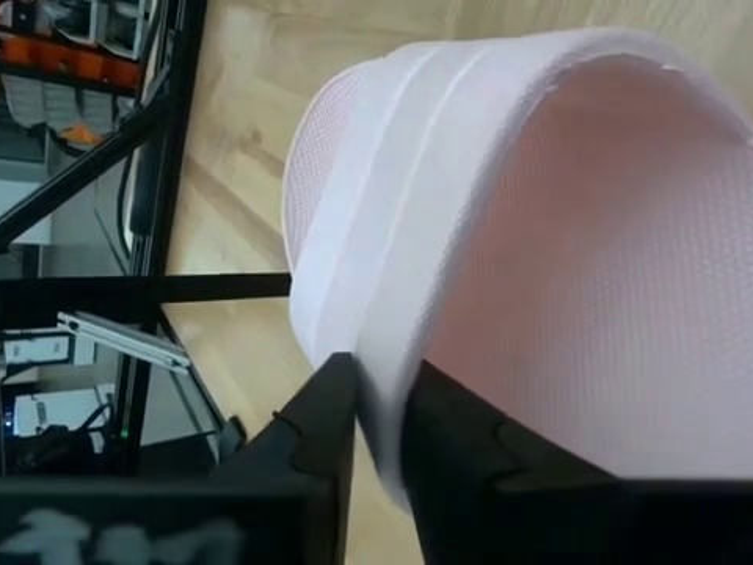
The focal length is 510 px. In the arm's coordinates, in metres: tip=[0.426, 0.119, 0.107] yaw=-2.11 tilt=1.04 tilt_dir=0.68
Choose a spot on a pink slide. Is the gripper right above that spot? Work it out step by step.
Pink slide: at (556, 214)
Spot straight below the gripper: (530, 347)
Gap right in the picture ≈ 0.004 m
Gap up in the picture ≈ 0.036 m
Picture right, in the arm's axes = (cos(yaw), sin(yaw)) = (cos(-2.11), sin(-2.11)) = (-0.513, -0.858)
Picture up, in the arm's axes = (-sin(yaw), cos(yaw)) = (0.858, -0.513)
Move = gap right * picture right + gap up * picture up = 0.004 * (-0.513, -0.858) + 0.036 * (0.858, -0.513) = (0.029, -0.022) m
Target = tip + move = (0.426, 0.119) + (0.029, -0.022) = (0.455, 0.097) m
Distance to move = sqrt(0.029^2 + (-0.022)^2) = 0.036 m
Lined up (within 0.02 m)? 0.036 >= 0.02, so no
